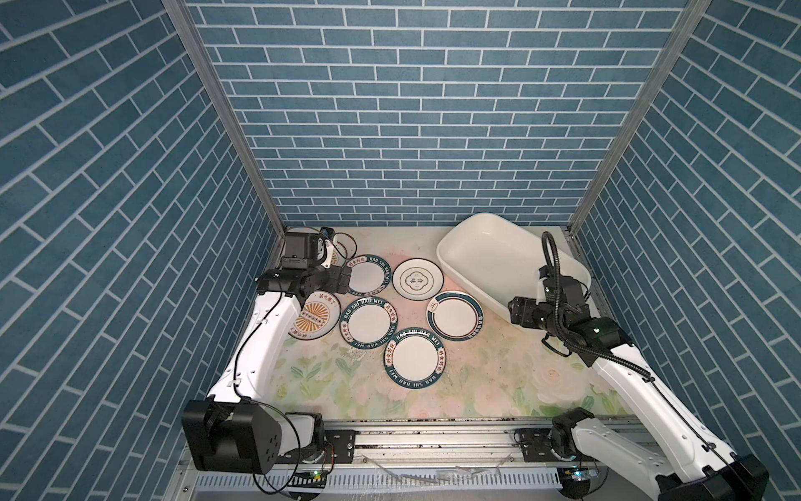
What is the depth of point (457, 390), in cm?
84.3
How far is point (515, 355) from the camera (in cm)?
90.4
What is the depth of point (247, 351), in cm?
44.6
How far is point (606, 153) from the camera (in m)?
1.021
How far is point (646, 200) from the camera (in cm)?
88.7
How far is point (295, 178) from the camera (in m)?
1.094
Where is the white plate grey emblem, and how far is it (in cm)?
(416, 278), 107.4 cm
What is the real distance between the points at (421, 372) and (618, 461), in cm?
47.0
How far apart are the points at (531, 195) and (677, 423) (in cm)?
86.1
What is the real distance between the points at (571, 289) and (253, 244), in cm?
99.6
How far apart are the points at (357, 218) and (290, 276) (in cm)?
73.3
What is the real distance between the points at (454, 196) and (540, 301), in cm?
57.2
